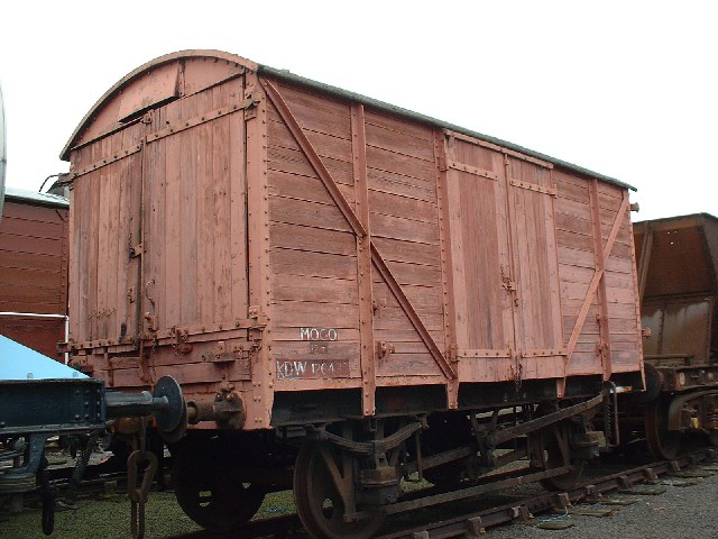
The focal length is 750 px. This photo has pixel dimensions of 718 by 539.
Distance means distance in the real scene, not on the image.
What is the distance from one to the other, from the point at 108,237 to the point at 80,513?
355 cm

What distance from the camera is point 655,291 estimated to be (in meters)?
12.4

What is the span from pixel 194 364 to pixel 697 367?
26.1 ft

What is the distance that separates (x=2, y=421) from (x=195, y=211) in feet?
8.54

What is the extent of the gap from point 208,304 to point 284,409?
102cm

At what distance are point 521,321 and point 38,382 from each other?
16.9 ft

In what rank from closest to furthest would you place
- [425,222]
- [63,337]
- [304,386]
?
[304,386], [425,222], [63,337]

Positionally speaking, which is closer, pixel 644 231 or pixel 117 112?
pixel 117 112

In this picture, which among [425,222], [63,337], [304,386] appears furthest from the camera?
[63,337]

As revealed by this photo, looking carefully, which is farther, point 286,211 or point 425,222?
point 425,222

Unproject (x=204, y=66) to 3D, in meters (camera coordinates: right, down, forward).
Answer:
(-1.28, -1.69, 6.24)

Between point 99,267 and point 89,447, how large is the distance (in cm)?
267

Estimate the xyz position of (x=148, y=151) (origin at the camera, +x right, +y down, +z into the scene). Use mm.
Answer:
(-1869, -1052, 6660)

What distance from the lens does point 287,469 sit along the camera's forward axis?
639cm

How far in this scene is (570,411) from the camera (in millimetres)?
8430

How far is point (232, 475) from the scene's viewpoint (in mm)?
6766

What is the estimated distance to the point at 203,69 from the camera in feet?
20.5

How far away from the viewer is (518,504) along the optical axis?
7.78 metres

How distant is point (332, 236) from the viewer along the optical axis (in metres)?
6.11

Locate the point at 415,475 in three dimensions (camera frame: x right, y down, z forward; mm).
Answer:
(779, 2830, 10305)

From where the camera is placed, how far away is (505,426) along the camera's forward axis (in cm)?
820

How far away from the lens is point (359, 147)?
647 cm

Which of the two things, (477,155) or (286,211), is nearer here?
(286,211)
